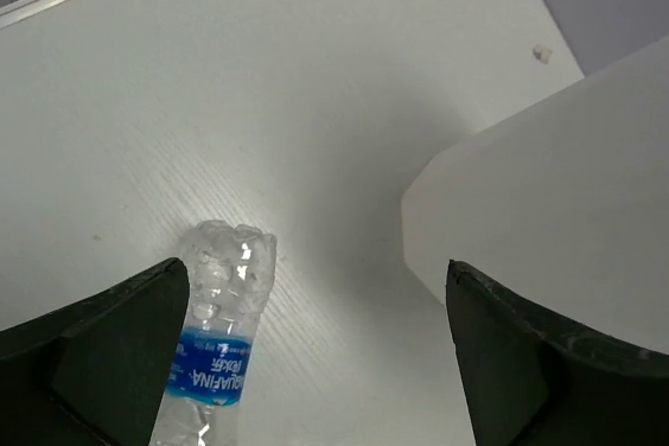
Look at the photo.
To reach the blue-labelled bottle at column 210, row 357, the bin at column 579, row 202 would have to move horizontally in the image, toward the left.
The answer for where the blue-labelled bottle at column 210, row 357 is vertically in the image relative to the bin at column 579, row 202 is down.
